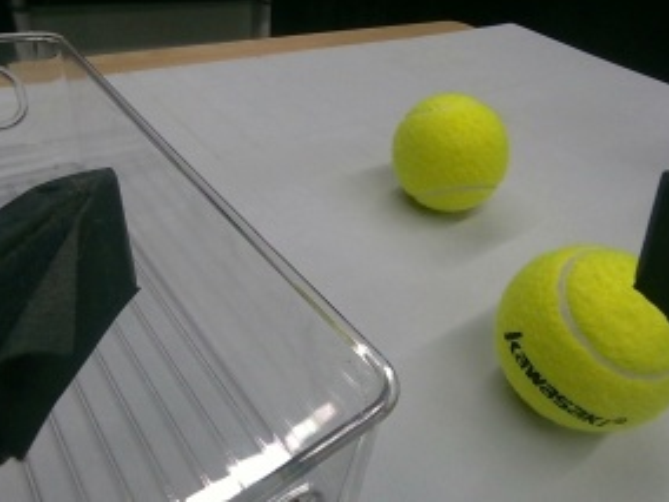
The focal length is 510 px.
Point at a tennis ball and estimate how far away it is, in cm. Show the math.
Position in the image: (594, 352)
Edges: (536, 261), (636, 426)
Apparent span = √((636 - 536)² + (426 - 261)²) = 193 px
Actual span ≈ 6.1 cm
Distance = focal length × actual span / apparent span = 510 × 6.1 / 193 = 16.1 cm
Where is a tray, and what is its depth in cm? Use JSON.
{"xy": [229, 397], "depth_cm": 18.4}
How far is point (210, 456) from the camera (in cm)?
16.6
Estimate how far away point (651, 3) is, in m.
0.82
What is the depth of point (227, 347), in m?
0.20
